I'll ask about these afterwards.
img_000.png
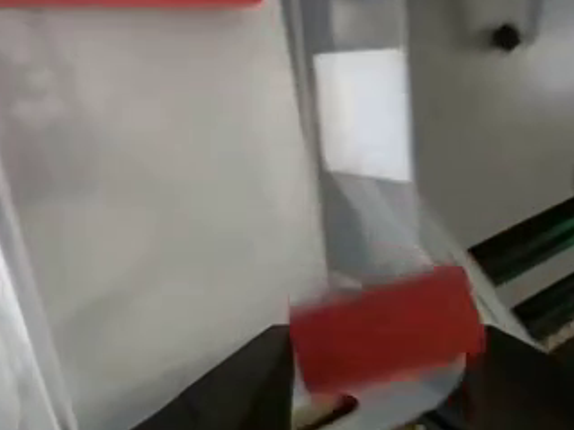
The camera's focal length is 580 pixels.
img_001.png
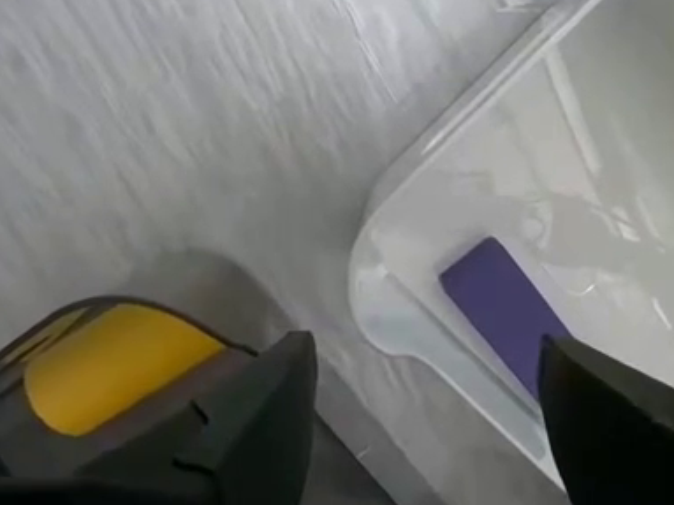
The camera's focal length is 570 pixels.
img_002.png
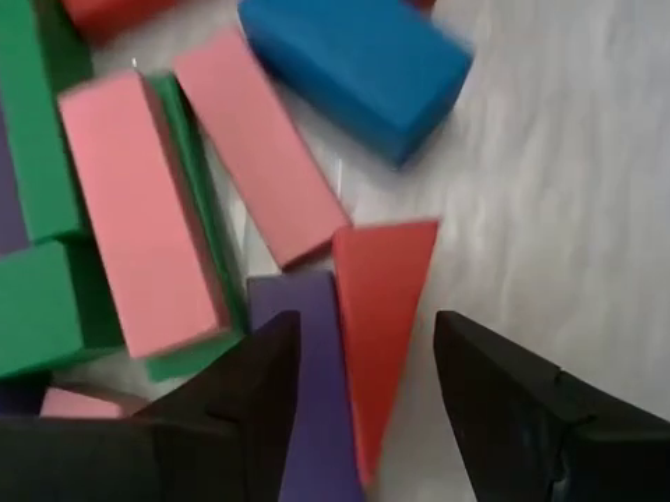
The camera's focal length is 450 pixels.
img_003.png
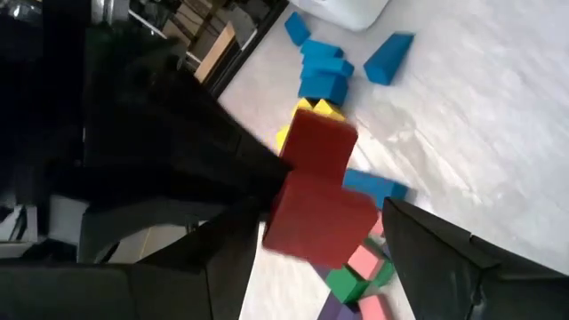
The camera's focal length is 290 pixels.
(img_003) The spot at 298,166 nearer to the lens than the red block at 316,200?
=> no
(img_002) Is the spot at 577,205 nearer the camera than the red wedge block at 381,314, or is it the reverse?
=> the red wedge block at 381,314
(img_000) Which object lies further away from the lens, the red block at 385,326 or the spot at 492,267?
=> the spot at 492,267
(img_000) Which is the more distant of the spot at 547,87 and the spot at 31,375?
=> the spot at 547,87
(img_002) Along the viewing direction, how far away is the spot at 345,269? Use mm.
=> roughly 110 mm
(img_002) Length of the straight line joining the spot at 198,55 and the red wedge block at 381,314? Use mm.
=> roughly 96 mm
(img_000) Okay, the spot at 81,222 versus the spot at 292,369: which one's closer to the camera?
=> the spot at 292,369
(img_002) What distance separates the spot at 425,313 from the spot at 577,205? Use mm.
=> roughly 57 mm
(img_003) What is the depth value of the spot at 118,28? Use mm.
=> roughly 84 mm
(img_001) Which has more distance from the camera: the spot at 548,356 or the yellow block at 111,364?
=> the yellow block at 111,364
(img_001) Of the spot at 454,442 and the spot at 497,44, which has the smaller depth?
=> the spot at 497,44
